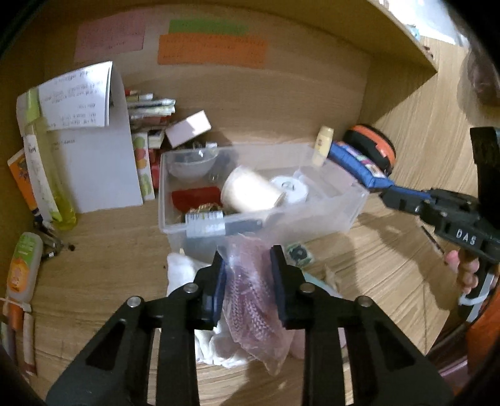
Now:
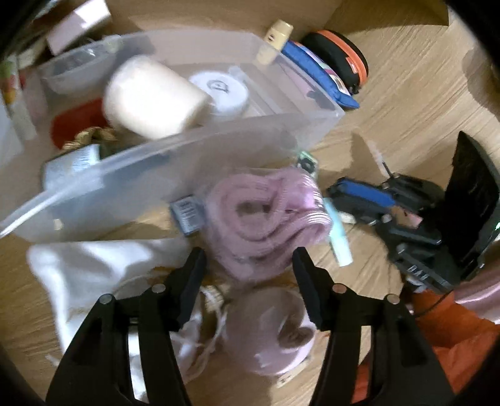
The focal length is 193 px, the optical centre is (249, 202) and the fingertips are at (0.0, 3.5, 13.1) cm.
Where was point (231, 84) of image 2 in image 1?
[296, 183]
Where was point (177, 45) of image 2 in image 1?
[259, 156]
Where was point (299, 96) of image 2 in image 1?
[342, 185]
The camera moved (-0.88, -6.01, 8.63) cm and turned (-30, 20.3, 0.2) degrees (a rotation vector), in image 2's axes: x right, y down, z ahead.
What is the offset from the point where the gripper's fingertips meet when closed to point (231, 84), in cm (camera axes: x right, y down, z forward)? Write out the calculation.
In image 1: (296, 183)
Lens distortion: too large to triangulate
Depth ≈ 17.5 cm
Right of the camera ≈ -1.9 cm
Down from the camera ≈ -12.5 cm
Offset = (right, down, depth) - fingertips = (-1.9, -12.5, 17.5) - (0.0, 3.5, 13.1) = (-1.9, -16.0, 4.4) cm
Between the fingers? no
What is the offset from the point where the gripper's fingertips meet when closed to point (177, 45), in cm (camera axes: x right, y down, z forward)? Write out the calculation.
In image 1: (259, 156)
Lens distortion: too large to triangulate
Depth ≈ 14.8 cm
Right of the camera ≈ -8.1 cm
Down from the camera ≈ -17.4 cm
Offset = (right, down, depth) - fingertips = (-8.1, -17.4, 14.8) - (0.0, 3.5, 13.1) = (-8.1, -20.9, 1.7) cm
Between the fingers? no
